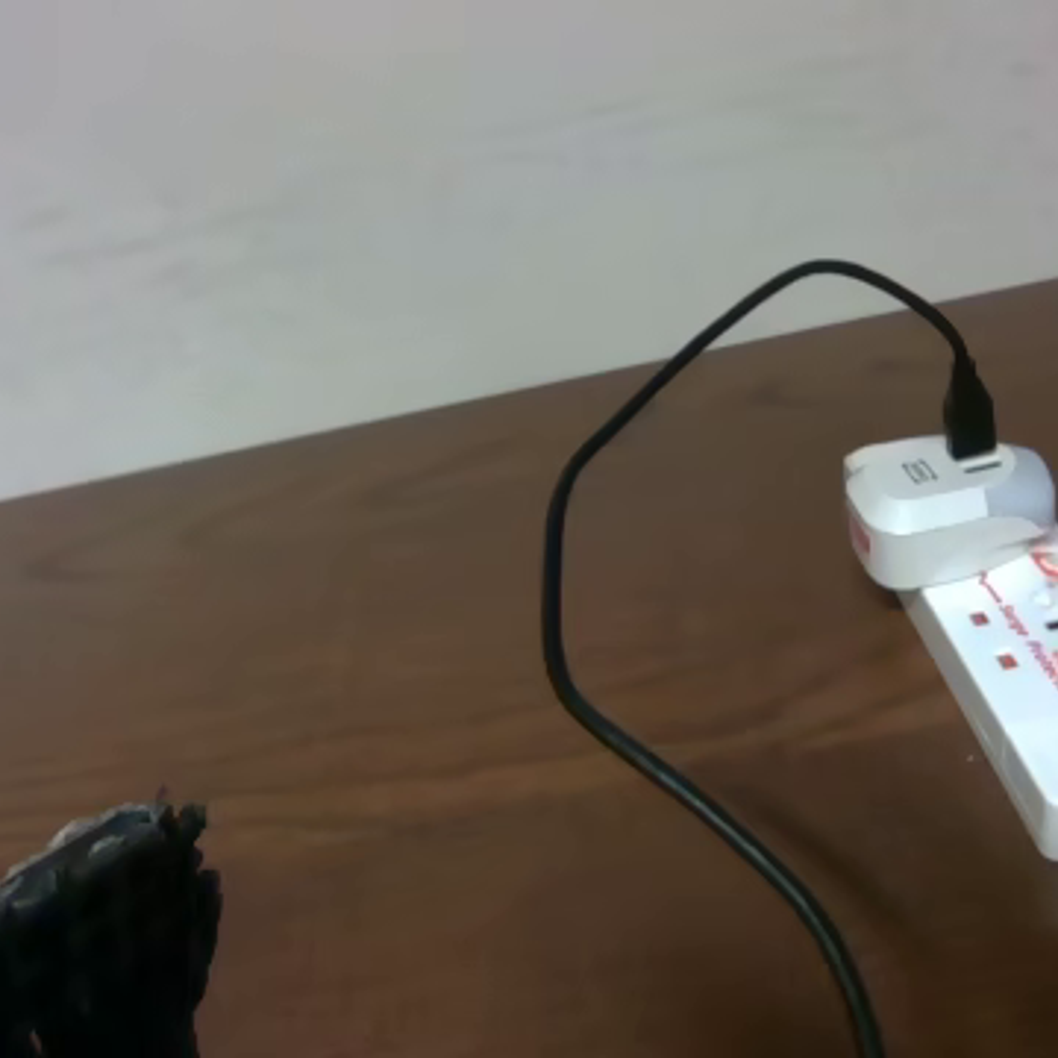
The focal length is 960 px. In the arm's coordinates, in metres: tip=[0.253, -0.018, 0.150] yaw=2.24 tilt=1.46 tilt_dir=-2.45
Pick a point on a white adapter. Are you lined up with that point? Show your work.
White adapter: at (950, 515)
Going straight down, the gripper lands: below the picture
Error right in the picture ≈ 0.086 m
Error up in the picture ≈ 0.218 m
Picture right, in the arm's axes = (cos(yaw), sin(yaw)) = (cos(2.24), sin(2.24)) = (-0.620, 0.784)
Picture up, in the arm's axes = (-sin(yaw), cos(yaw)) = (-0.784, -0.620)
Move = error right * picture right + error up * picture up = 0.086 * (-0.620, 0.784) + 0.218 * (-0.784, -0.620) = (-0.224, -0.068) m
Target = tip + move = (0.253, -0.018) + (-0.224, -0.068) = (0.029, -0.086) m
Length of the move = sqrt((-0.224)^2 + (-0.068)^2) = 0.234 m
Lined up (within 0.02 m)? 0.234 >= 0.02, so no
